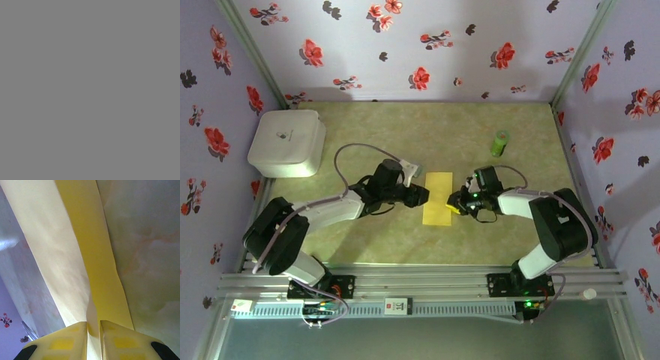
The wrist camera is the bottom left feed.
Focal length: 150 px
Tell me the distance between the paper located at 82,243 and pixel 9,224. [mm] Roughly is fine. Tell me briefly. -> 174 millimetres
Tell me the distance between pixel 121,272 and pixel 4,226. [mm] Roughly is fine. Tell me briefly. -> 228 millimetres
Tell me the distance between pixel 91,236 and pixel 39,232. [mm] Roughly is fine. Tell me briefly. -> 68 millimetres
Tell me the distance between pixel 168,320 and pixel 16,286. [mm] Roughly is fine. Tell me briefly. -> 393 millimetres
